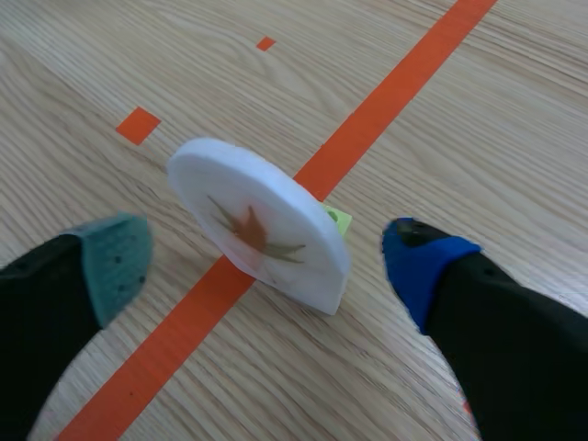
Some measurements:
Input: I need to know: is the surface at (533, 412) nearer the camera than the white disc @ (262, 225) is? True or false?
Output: true
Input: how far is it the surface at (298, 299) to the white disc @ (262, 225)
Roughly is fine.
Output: approximately 6 centimeters
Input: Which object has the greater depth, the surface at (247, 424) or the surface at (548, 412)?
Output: the surface at (247, 424)
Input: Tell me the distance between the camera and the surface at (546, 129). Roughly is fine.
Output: approximately 18 centimeters
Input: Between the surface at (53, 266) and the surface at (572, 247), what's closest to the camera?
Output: the surface at (53, 266)
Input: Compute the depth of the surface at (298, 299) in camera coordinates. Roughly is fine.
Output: approximately 16 centimeters
